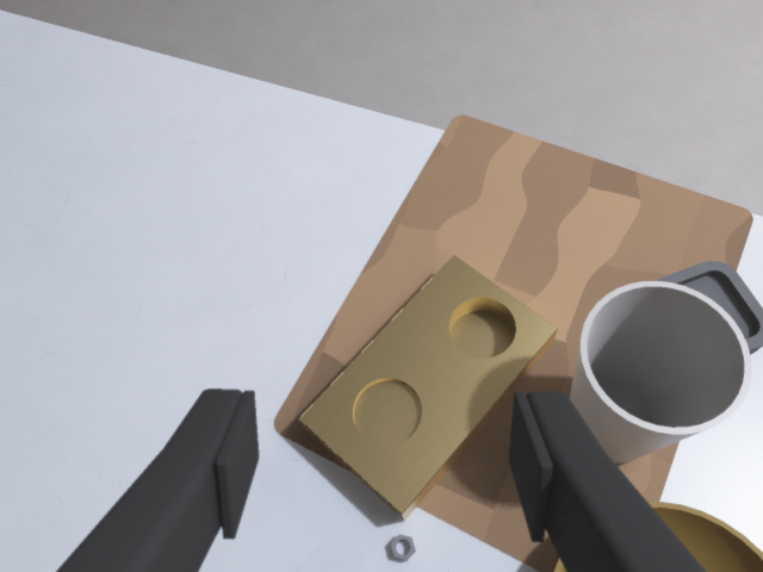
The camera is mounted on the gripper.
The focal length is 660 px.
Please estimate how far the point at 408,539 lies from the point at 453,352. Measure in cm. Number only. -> 11.3
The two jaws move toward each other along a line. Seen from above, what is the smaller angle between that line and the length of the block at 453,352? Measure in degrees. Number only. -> 48
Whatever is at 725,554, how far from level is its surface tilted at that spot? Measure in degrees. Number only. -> 54
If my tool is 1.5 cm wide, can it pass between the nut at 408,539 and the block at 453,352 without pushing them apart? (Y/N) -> N
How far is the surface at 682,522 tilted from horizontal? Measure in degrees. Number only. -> 61
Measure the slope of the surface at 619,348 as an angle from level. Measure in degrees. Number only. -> 84
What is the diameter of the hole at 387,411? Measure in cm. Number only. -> 4.2
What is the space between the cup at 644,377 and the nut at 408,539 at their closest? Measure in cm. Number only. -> 11.4
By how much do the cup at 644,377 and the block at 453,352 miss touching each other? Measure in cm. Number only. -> 2.7
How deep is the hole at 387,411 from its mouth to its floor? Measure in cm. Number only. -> 0.5
